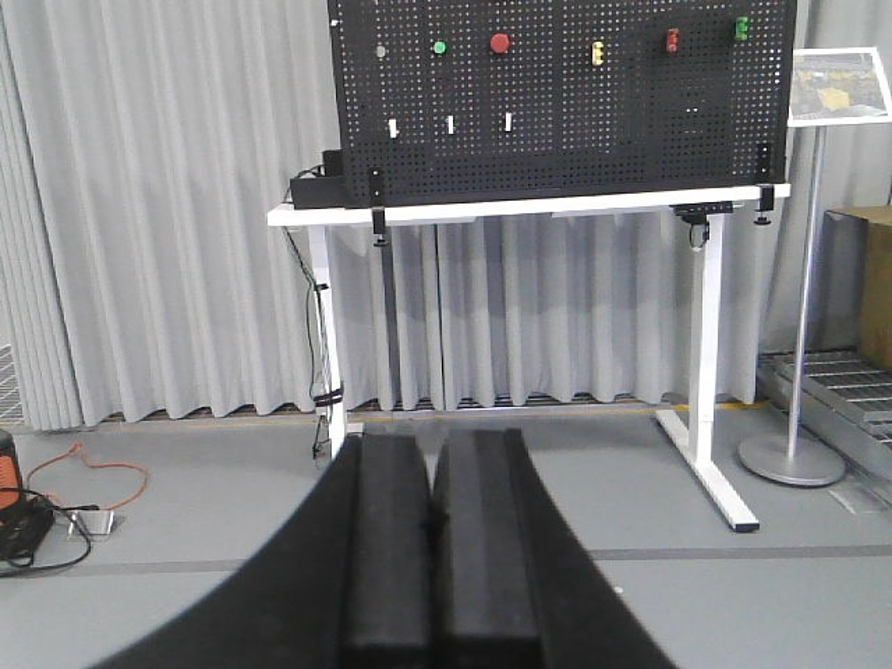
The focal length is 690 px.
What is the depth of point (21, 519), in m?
1.79
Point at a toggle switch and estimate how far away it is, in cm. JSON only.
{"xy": [671, 41], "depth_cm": 144.5}
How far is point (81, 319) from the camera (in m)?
2.38
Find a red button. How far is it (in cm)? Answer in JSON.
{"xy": [499, 43], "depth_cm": 144.6}
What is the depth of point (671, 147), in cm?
152.5
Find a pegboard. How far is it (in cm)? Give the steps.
Pixel: (556, 126)
Opposite edges: (337, 105), (788, 105)
Span in pixels = 788 - 337 = 451 px
True span ≈ 97.3 cm
Distance = focal length × true span / span in pixels = 690 × 97.3 / 451 = 148.9 cm
